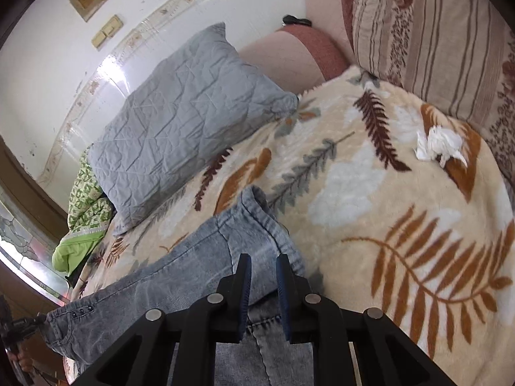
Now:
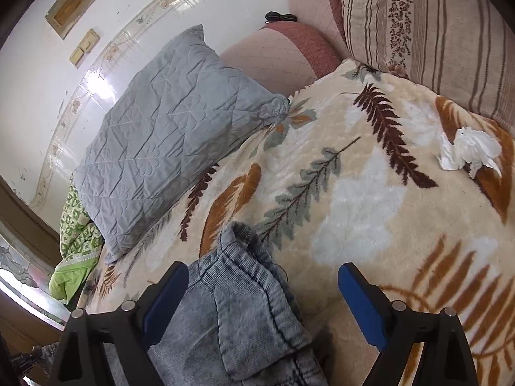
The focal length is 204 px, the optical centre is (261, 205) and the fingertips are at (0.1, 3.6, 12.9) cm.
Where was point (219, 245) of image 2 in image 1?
[239, 200]
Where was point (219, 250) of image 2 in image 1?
[239, 204]
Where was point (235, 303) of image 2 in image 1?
[246, 249]
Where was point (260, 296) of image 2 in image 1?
[268, 242]
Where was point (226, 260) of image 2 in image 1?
[244, 211]
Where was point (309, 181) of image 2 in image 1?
[310, 163]
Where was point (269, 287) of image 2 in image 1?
[276, 233]
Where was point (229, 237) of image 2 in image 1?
[249, 194]
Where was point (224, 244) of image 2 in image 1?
[244, 199]
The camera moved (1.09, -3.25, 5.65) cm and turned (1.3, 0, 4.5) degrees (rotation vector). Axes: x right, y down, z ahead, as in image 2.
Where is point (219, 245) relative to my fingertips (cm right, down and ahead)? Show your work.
Match in image 1: (239, 200)
Lens distortion: small
Without the rotation = (239, 200) rotated by (-1.3, 0, -4.5) degrees = (239, 206)
Shift in y = 206 - 245 = -39 px
Pixels from centre = 206 - 205 = 1 px
Depth = (focal length · move down - pixels from centre · move ahead) / shift = (204 · (-3.25) - 1 · 5.65) / (-39) = (-663 - 5.65) / (-39) = -668.65 / (-39) = 17.1 cm
Right of the camera ≈ -3.7 cm
Down from the camera ≈ 3.5 cm
From the fingertips = (right, down, depth) - fingertips = (-3.7, 3.5, 17.1) - (0.1, 3.6, 12.9) = (-3.8, -0.1, 4.2) cm
Between the fingers? no
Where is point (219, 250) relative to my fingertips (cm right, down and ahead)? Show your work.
Match in image 1: (239, 204)
Lens distortion: small
Without the rotation = (239, 204) rotated by (-1.3, 0, -4.5) degrees = (239, 210)
Shift in y = 210 - 250 = -40 px
Pixels from centre = 210 - 205 = 5 px
Depth = (focal length · move down - pixels from centre · move ahead) / shift = (204 · (-3.25) - 5 · 5.65) / (-40) = (-663 - 28.25) / (-40) = -691.25 / (-40) = 17.3 cm
Right of the camera ≈ -3.7 cm
Down from the camera ≈ 4.0 cm
From the fingertips = (right, down, depth) - fingertips = (-3.7, 4.0, 17.3) - (0.1, 3.6, 12.9) = (-3.8, 0.4, 4.4) cm
Between the fingers? no
